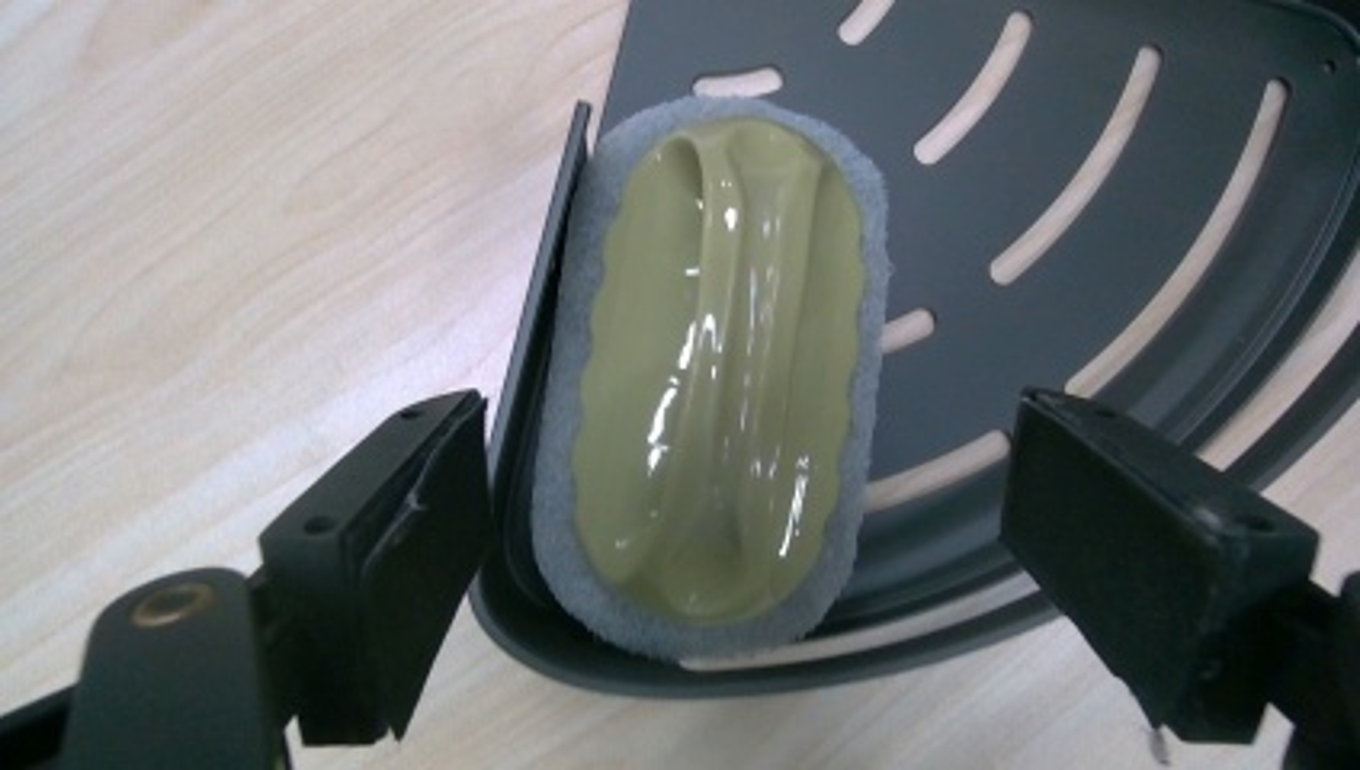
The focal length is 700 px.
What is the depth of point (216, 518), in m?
0.18
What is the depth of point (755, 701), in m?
0.19
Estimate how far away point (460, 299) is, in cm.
18.7
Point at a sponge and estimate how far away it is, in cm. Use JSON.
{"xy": [700, 470], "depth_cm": 14.5}
